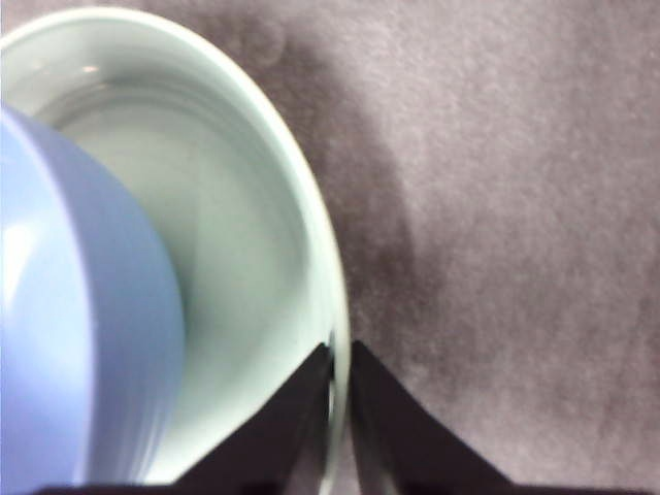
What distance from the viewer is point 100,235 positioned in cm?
10.0

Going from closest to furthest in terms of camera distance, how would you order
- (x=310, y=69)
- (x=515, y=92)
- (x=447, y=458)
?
(x=447, y=458) < (x=515, y=92) < (x=310, y=69)

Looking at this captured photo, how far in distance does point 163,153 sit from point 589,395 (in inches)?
5.51

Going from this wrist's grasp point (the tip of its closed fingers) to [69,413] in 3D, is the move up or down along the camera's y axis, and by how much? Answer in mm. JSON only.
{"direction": "down", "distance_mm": 22}

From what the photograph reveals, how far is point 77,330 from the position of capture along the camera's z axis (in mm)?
148

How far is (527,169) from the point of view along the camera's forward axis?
11.9 centimetres

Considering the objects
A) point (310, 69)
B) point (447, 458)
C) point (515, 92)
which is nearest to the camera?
point (447, 458)

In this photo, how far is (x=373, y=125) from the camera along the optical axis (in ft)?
0.445

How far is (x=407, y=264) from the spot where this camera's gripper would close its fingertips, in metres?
0.031

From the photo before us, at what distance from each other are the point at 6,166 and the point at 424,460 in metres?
0.145

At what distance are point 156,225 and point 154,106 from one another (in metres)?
0.038

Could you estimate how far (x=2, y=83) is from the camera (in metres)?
0.153

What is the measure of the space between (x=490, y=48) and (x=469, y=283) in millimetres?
63

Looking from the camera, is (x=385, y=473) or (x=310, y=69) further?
(x=310, y=69)

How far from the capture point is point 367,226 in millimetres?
135

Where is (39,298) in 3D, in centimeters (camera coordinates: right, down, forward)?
(-9.9, 1.7, 15.4)

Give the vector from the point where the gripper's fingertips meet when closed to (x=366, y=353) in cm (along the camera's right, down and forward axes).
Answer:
(0.6, -0.4, -1.1)

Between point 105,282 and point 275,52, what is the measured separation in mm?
92

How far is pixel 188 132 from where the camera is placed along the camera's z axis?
5.80 inches

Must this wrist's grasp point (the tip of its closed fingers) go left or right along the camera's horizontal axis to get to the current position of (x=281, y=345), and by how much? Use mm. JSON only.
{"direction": "left", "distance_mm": 18}

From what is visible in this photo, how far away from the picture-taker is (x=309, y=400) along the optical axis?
90 millimetres

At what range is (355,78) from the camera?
138mm

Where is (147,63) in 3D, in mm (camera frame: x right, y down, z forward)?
(-58, -55, 141)

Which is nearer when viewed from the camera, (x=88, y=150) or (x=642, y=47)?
(x=642, y=47)

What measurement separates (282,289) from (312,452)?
0.053 m

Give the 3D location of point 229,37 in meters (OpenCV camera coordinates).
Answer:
(-0.036, -0.070, 0.156)

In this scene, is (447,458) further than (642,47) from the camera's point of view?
No
